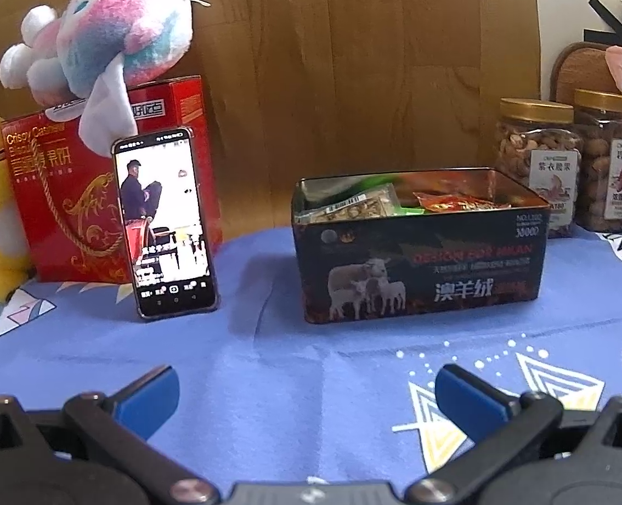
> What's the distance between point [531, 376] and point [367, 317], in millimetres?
About 131 mm, straight-line.
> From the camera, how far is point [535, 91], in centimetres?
Looks like 43.1 cm.
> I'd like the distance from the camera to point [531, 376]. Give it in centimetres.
Its depth is about 23.1 cm.
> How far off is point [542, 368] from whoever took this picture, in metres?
Looks like 0.235 m.
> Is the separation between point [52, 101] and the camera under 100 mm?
no
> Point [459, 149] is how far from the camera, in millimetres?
Approximately 470 mm.
